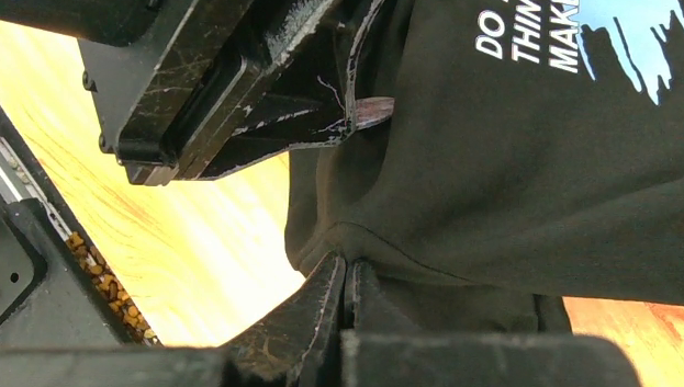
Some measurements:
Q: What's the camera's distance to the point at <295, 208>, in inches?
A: 9.1 inches
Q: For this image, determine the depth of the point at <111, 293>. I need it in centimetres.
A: 29.0 centimetres
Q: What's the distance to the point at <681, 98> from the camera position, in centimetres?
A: 19.0 centimetres
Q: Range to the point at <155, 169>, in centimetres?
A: 12.0 centimetres
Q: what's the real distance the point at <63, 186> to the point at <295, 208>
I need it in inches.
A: 6.4 inches
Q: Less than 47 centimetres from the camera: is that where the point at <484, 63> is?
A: Yes
